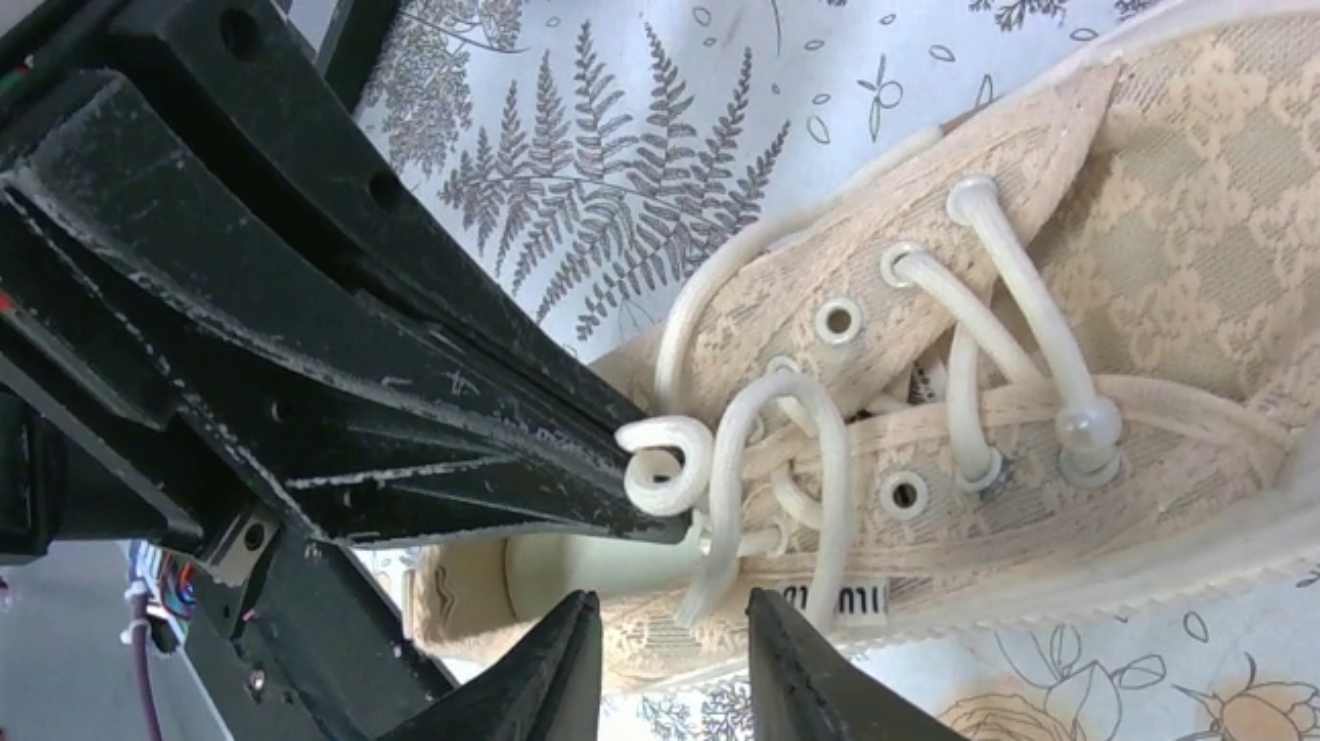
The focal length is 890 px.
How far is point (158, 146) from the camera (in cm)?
12.6
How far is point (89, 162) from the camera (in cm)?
11.9
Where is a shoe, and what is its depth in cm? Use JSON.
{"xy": [1202, 402], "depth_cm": 13.3}
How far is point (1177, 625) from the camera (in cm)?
18.0
